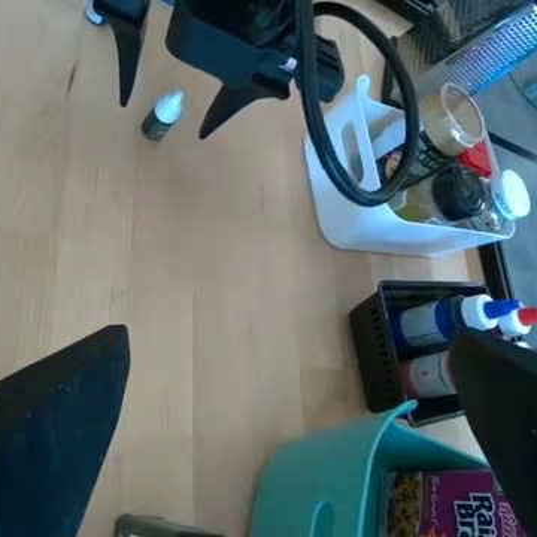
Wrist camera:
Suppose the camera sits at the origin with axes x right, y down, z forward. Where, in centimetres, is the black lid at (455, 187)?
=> (16.6, -6.3, 38.8)
